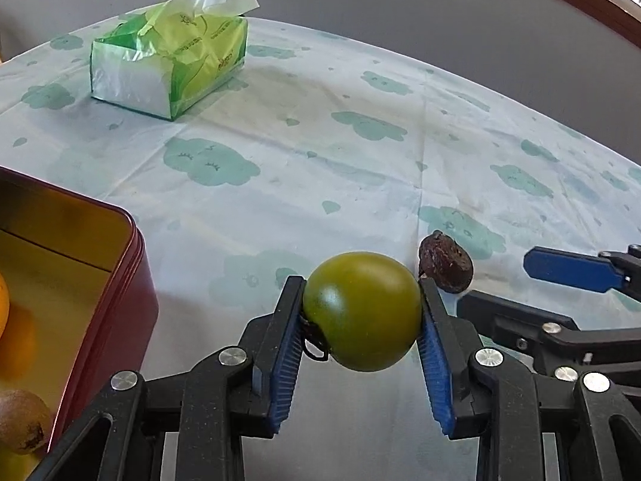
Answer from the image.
### Any idea how wide the green tomato near column 362, row 300 is? Use cm. Digits only.
3.1

### What's the z-distance of the dark brown wrinkled fruit near column 445, row 262 from the camera? Use cm. Digits only.
18.5

### Give the depth of the green tomato near column 362, row 300 relative to the camera. Use cm. Digits only.
9.7

